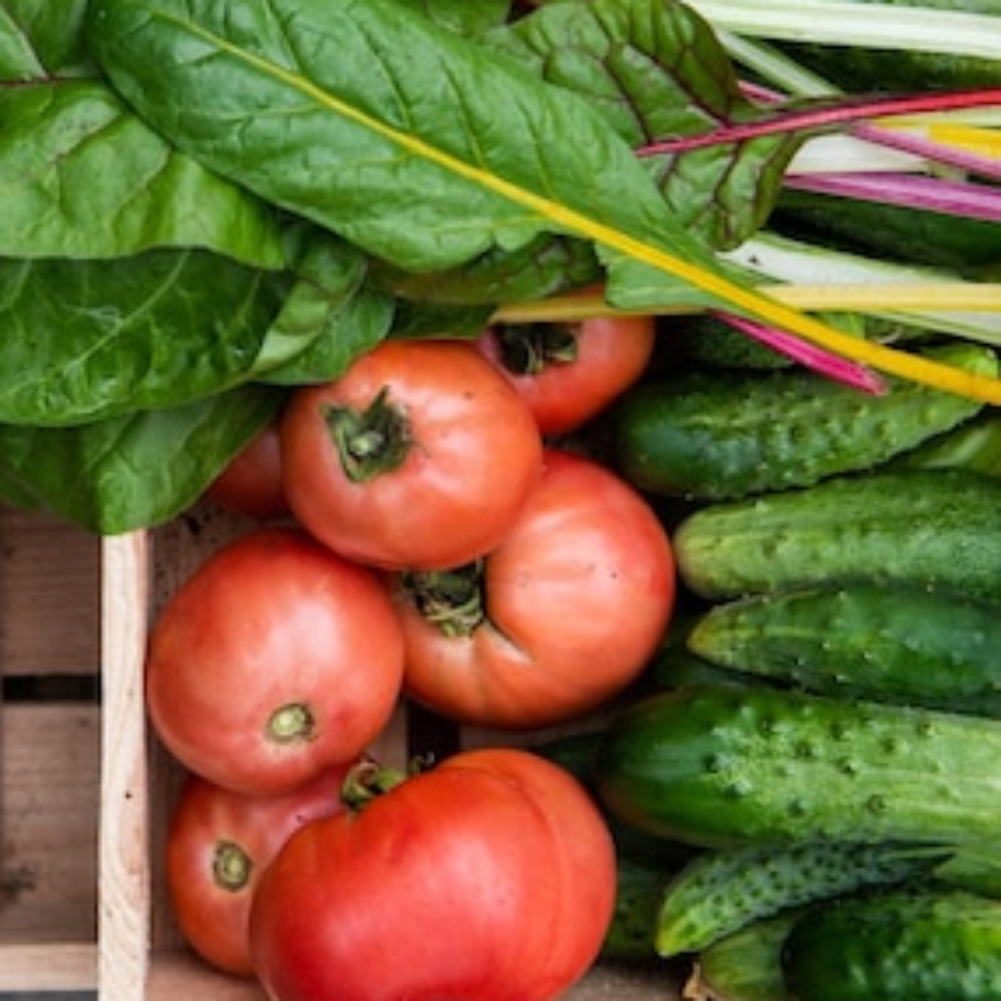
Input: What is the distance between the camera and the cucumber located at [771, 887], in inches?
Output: 34.8 in.
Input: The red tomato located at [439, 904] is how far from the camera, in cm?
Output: 83.9 cm.
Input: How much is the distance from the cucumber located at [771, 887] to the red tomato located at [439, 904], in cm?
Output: 9.9 cm.
